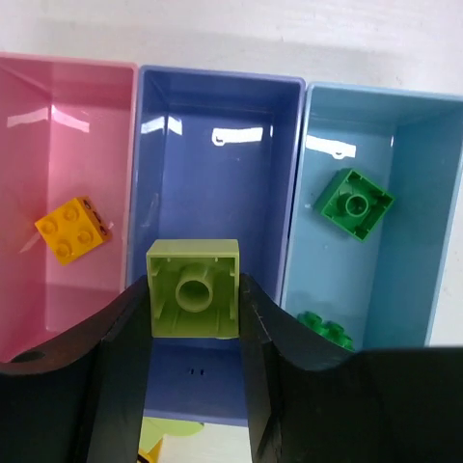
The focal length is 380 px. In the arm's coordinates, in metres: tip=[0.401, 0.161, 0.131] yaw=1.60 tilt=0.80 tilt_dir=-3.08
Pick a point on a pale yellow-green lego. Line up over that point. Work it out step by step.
Pale yellow-green lego: at (193, 275)
Spot straight below the gripper: (196, 283)
Error right in the picture ≈ 0.000 m
Error up in the picture ≈ 0.007 m
Picture right, in the arm's axes = (cos(yaw), sin(yaw)) = (cos(1.60), sin(1.60)) = (-0.029, 1.000)
Picture up, in the arm's axes = (-sin(yaw), cos(yaw)) = (-1.000, -0.029)
Move = error right * picture right + error up * picture up = 0.000 * (-0.029, 1.000) + 0.007 * (-1.000, -0.029) = (-0.007, 0.000) m
New position = tip + move = (0.401, 0.161) + (-0.007, 0.000) = (0.394, 0.161) m
Distance to move = sqrt((-0.007)^2 + 0.000^2) = 0.007 m
Lined up before the move (within 0.02 m)? 0.007 < 0.02, so yes
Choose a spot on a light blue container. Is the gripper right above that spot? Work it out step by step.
Light blue container: at (401, 125)
Spot straight below the gripper: (196, 283)
Error right in the picture ≈ 0.116 m
Error up in the picture ≈ 0.077 m
Picture right, in the arm's axes = (cos(yaw), sin(yaw)) = (cos(1.60), sin(1.60)) = (-0.029, 1.000)
Picture up, in the arm's axes = (-sin(yaw), cos(yaw)) = (-1.000, -0.029)
Move = error right * picture right + error up * picture up = 0.116 * (-0.029, 1.000) + 0.077 * (-1.000, -0.029) = (-0.080, 0.114) m
New position = tip + move = (0.401, 0.161) + (-0.080, 0.114) = (0.321, 0.275) m
Distance to move = sqrt((-0.080)^2 + 0.114^2) = 0.139 m
Lined up (within 0.02 m)? 0.139 >= 0.02, so no
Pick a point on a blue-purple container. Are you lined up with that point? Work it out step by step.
Blue-purple container: at (218, 145)
Spot straight below the gripper: (196, 283)
Error right in the picture ≈ 0.008 m
Error up in the picture ≈ 0.069 m
Picture right, in the arm's axes = (cos(yaw), sin(yaw)) = (cos(1.60), sin(1.60)) = (-0.029, 1.000)
Picture up, in the arm's axes = (-sin(yaw), cos(yaw)) = (-1.000, -0.029)
Move = error right * picture right + error up * picture up = 0.008 * (-0.029, 1.000) + 0.069 * (-1.000, -0.029) = (-0.069, 0.006) m
New position = tip + move = (0.401, 0.161) + (-0.069, 0.006) = (0.332, 0.167) m
Distance to move = sqrt((-0.069)^2 + 0.006^2) = 0.069 m
Lined up (within 0.02 m)? 0.069 >= 0.02, so no
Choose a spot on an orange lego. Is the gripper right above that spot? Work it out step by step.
Orange lego: at (72, 230)
Spot straight below the gripper: (196, 283)
Error right in the picture ≈ -0.081 m
Error up in the picture ≈ 0.016 m
Picture right, in the arm's axes = (cos(yaw), sin(yaw)) = (cos(1.60), sin(1.60)) = (-0.029, 1.000)
Picture up, in the arm's axes = (-sin(yaw), cos(yaw)) = (-1.000, -0.029)
Move = error right * picture right + error up * picture up = -0.081 * (-0.029, 1.000) + 0.016 * (-1.000, -0.029) = (-0.014, -0.081) m
New position = tip + move = (0.401, 0.161) + (-0.014, -0.081) = (0.387, 0.080) m
Distance to move = sqrt((-0.014)^2 + (-0.081)^2) = 0.082 m
Lined up (within 0.02 m)? 0.082 >= 0.02, so no
